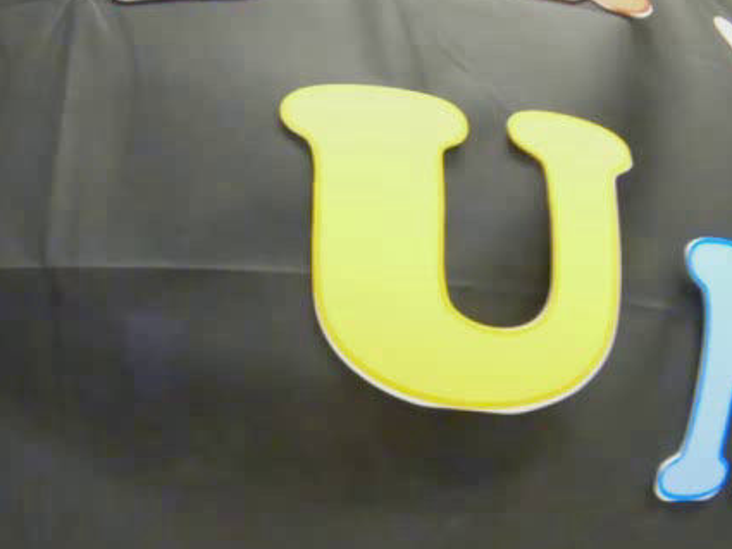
Question: Range to the spot at pixel (469,386)? Use a full sentence.
Answer: The distance between the camera and the spot at pixel (469,386) comes out to 495 millimetres.

Question: What's the range from the camera to the spot at pixel (76,367)? Use a full sentence.
Answer: The depth of the spot at pixel (76,367) is 457 millimetres.

Question: If you stretched a string from the spot at pixel (76,367) straight to the spot at pixel (12,434), how long would it be? Use a full sentence.
Answer: The direct distance between the spot at pixel (76,367) and the spot at pixel (12,434) works out to 110 millimetres.

Question: Would you say the spot at pixel (276,408) lies more than 200 millimetres from where the camera is? (Y/N)
Answer: Y

Question: Estimate how far from the lens the spot at pixel (493,346) is. Use a full sentence.
Answer: Seen from the camera, the spot at pixel (493,346) lies at a depth of 502 millimetres.

Question: Say the depth of the spot at pixel (12,434). Use a full sentence.
Answer: Along the camera's viewing axis, the spot at pixel (12,434) is 436 millimetres out.

Question: how far away is the spot at pixel (111,467) from the camera in this shot
Use a full sentence.
Answer: The depth of the spot at pixel (111,467) is 445 millimetres.

